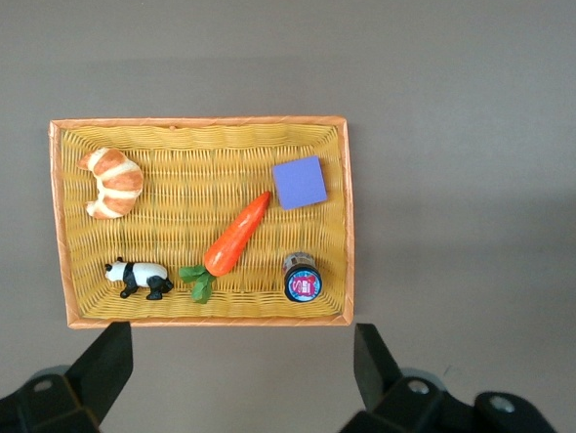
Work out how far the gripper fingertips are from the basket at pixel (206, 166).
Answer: Approx. 416 millimeters.
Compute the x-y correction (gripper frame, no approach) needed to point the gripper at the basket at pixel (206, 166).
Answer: Left by 79 millimeters / up by 80 millimeters.
